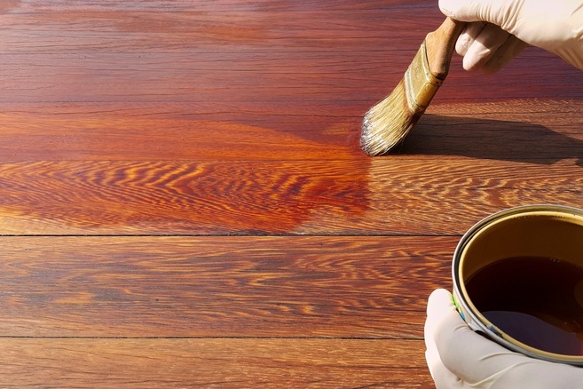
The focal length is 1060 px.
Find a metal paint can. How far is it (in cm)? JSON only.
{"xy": [567, 250], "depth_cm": 54.7}
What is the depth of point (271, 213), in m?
0.70
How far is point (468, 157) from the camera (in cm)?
74.1
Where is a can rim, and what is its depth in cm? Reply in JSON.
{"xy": [547, 355], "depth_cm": 47.2}
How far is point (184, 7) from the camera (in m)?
0.93
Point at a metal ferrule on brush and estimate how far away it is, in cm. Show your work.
Pixel: (420, 83)
Endpoints: (419, 113), (423, 43)
Size in the image = sqrt((423 - 419)^2 + (113 - 43)^2) = 70 px
True size: about 4.8 cm
Distance from the camera = focal length * true size / size in the image = 1060 * 4.8 / 70 = 72.7 cm
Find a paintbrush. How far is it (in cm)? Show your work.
Pixel: (410, 91)
Endpoints: (367, 153), (460, 21)
Size in the image = sqrt((460 - 367)^2 + (153 - 21)^2) = 161 px
True size: about 11.1 cm
Distance from the camera = focal length * true size / size in the image = 1060 * 11.1 / 161 = 73.1 cm
